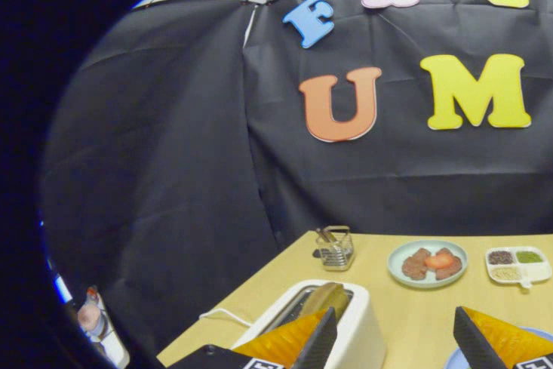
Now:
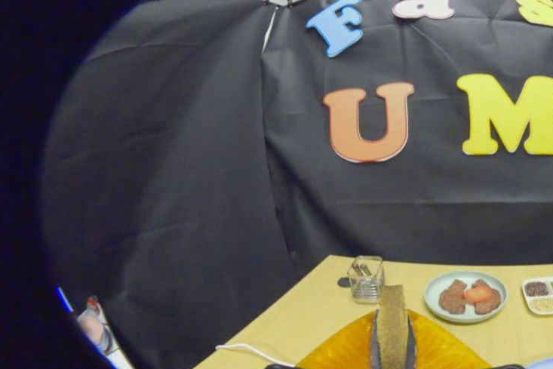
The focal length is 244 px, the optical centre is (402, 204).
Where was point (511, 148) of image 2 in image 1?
[476, 122]
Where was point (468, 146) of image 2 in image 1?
[433, 122]
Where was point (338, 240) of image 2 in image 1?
[316, 216]
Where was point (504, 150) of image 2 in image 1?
[468, 124]
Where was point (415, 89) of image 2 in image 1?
[382, 72]
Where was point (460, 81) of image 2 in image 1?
[423, 62]
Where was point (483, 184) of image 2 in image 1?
[449, 158]
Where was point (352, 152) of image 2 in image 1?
[326, 133]
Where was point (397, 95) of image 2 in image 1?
[366, 79]
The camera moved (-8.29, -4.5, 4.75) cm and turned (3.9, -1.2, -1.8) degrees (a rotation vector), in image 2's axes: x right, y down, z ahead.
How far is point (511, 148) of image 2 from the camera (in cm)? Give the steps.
Match in image 1: (476, 122)
Lens distortion: too large to triangulate
Depth by eye: about 71.0 cm
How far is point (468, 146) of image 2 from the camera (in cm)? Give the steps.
Match in image 1: (433, 122)
Lens distortion: too large to triangulate
Depth by eye: about 73.9 cm
